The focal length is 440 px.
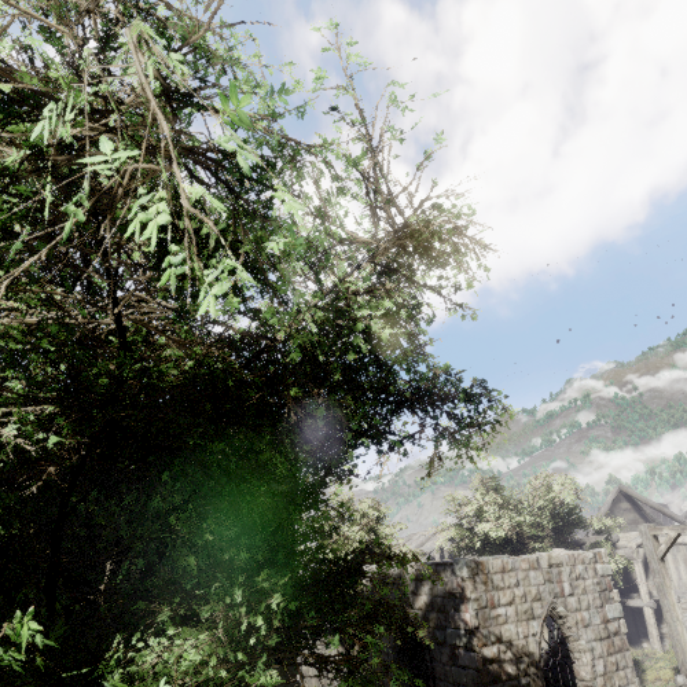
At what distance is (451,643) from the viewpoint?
1107 centimetres

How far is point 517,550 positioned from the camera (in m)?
20.4

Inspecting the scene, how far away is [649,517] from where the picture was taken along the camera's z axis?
28.8 metres

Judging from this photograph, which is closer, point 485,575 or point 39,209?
point 39,209

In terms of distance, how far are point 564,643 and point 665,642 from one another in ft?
37.9

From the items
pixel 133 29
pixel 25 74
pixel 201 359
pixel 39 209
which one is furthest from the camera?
pixel 201 359

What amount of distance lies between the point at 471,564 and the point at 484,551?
13.3m

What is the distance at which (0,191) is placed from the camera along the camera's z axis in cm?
261

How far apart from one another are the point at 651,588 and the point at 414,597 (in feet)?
55.5

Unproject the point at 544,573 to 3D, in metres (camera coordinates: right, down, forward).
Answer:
(6.00, 6.87, 12.28)

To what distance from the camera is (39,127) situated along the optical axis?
4.47 feet

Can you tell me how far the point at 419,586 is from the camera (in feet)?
42.0

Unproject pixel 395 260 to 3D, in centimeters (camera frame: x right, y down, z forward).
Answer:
(58, -88, 489)

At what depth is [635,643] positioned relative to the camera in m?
21.2

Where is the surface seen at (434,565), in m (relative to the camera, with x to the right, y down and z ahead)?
(2.72, 6.58, 12.34)

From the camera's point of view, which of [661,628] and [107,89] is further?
[661,628]

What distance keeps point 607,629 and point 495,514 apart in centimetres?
838

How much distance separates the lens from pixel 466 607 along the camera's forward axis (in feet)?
35.8

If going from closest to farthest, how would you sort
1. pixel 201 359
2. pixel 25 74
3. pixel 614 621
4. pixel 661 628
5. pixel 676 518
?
pixel 25 74, pixel 201 359, pixel 614 621, pixel 661 628, pixel 676 518

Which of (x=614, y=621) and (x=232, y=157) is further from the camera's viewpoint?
(x=614, y=621)

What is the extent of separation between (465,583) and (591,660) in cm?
467

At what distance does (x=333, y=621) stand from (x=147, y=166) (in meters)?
3.78

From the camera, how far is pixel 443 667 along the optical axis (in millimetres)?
11289
